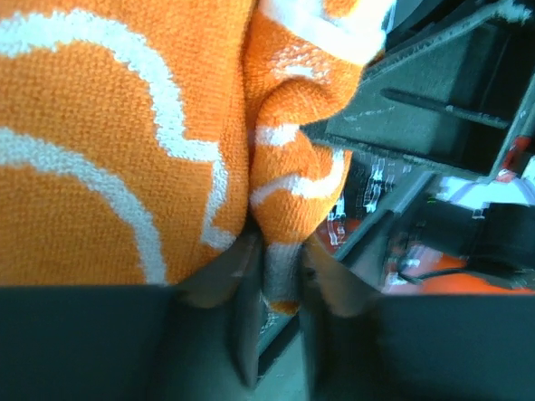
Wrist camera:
gripper tip distance to the cloth at pixel 155,89:
8.2 centimetres
